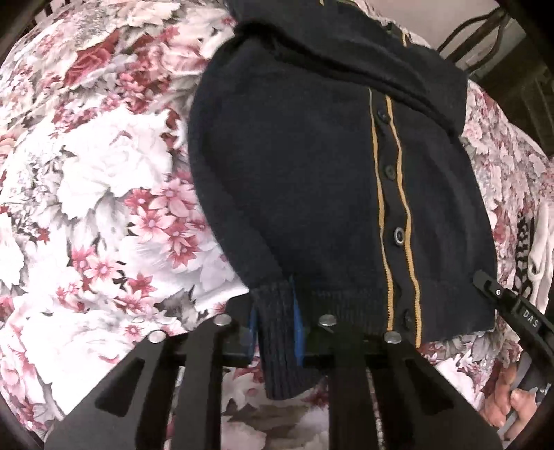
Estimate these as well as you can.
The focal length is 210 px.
Pixel [435, 289] lies at roughly 14.0 cm from the camera.
The depth of pixel [444, 142] is 17.1 cm.
Along the camera's viewing axis, pixel [394, 255] is 13.5 cm out.
The range from the camera to pixel [382, 302] is 12.4 cm.
Pixel [424, 217] and pixel [394, 255] are 5.4 cm apart.
The camera sees pixel [449, 227] at a depth of 15.4 cm.
